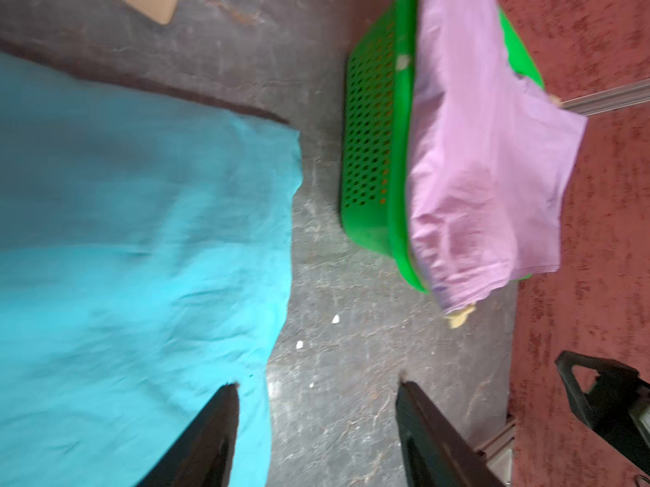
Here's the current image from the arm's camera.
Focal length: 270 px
**Question:** The green basket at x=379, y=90, left of the hand or right of it?
**Answer:** right

**Question:** In the camera's picture, would you move the gripper up or down to point at the green basket?
**Answer:** up

**Question:** After going 10 centimetres forward, am I still short of the green basket?
**Answer:** yes

